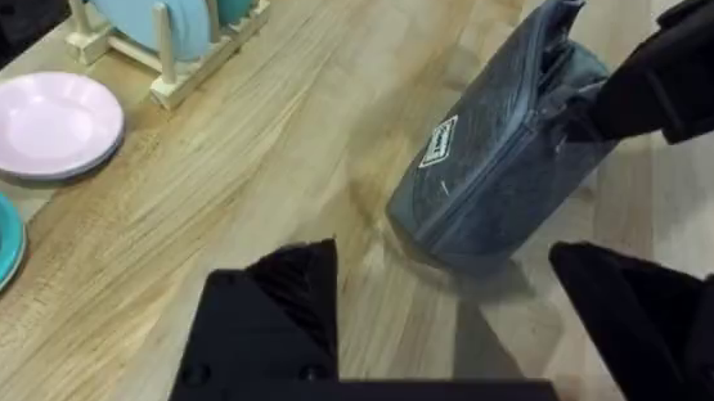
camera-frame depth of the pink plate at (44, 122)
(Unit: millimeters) I'd estimate 274 mm.
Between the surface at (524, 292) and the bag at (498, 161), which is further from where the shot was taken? It would be the surface at (524, 292).
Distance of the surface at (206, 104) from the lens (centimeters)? Its depth is about 32 cm.
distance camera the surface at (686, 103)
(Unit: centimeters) About 18 cm.
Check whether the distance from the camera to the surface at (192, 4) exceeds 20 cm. yes
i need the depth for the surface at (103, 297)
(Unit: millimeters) Its depth is about 236 mm.
